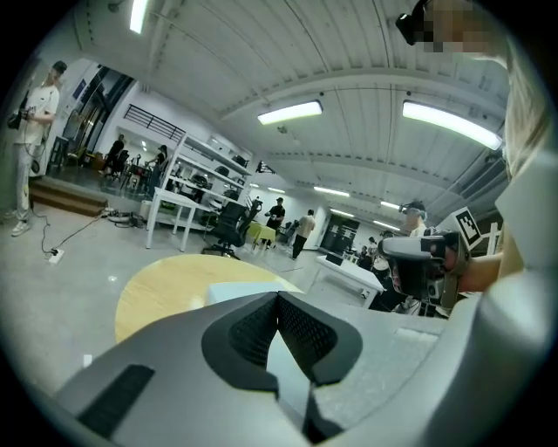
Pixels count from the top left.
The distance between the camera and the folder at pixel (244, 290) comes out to 0.31 m.
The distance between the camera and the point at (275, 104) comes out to 1.92 m.
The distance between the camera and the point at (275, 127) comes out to 2.61 m.
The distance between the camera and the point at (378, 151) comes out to 2.02 m.
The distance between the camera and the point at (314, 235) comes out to 5.19 m.
